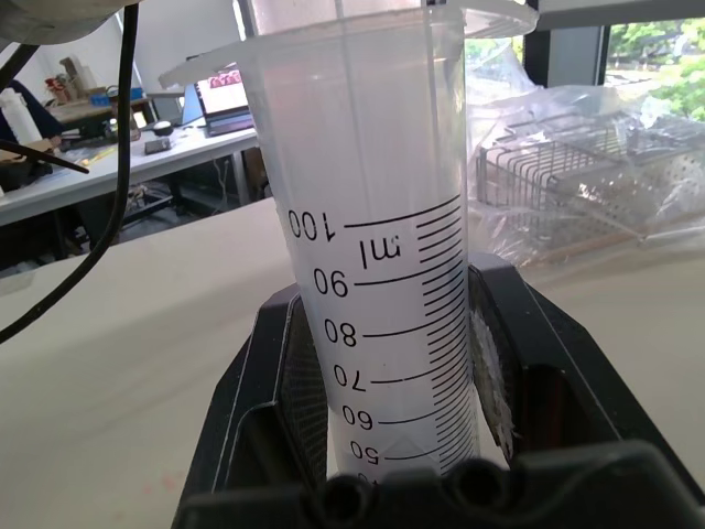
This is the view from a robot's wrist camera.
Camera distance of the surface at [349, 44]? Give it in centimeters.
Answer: Approximately 6.0 centimeters
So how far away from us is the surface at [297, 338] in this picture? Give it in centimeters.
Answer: Approximately 7.5 centimeters
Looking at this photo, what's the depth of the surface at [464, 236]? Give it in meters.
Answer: Approximately 0.076 meters
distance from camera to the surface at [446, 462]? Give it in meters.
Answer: Approximately 0.087 meters
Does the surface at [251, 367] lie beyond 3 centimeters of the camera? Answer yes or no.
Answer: Yes
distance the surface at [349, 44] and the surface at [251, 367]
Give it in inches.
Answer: Approximately 1.9 inches
